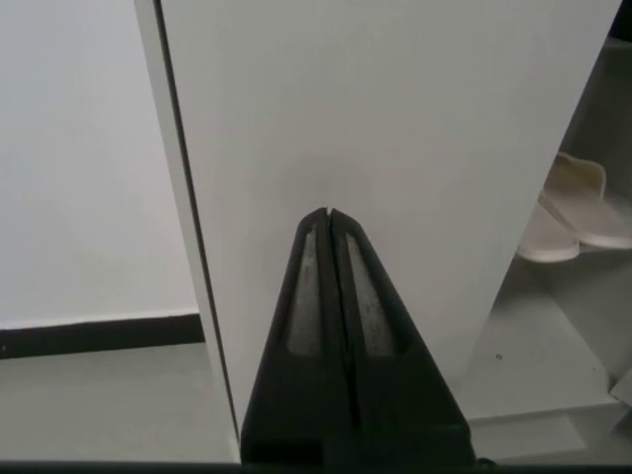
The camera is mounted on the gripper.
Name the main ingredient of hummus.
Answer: chickpeas
dist pixel 131,220 to the white slippers near 572,217? In cm, please. Just the number.
Answer: 51.0
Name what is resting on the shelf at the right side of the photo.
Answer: a pair of pale slippers
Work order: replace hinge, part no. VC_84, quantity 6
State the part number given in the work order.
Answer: VC_84
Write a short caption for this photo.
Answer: Black gripper facing a pale cabinet
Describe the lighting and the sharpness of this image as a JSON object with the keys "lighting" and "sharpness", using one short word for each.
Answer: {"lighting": "dim", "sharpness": "soft"}
